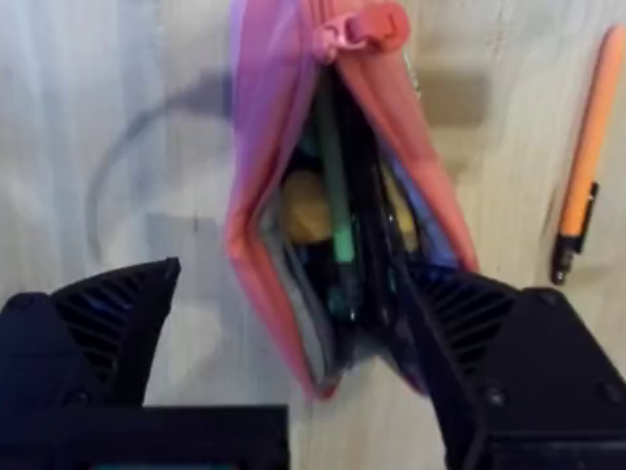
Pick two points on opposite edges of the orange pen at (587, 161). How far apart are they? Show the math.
Real size ≈ 14.4 cm
Endpoints: (561, 283), (618, 26)
Apparent size = √((618 - 561)² + (283 - 26)²) = 263 px
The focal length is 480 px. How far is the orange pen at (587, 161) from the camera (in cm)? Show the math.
Distance from the camera = focal length × real size / apparent size = 480 × 14.4 / 263 = 26.3 cm
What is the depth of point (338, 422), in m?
0.339
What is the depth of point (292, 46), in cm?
17.8
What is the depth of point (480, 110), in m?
0.263
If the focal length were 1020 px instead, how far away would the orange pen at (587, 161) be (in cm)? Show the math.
Distance from the camera = focal length × real size / apparent size = 1020 × 14.4 / 263 = 55.8 cm
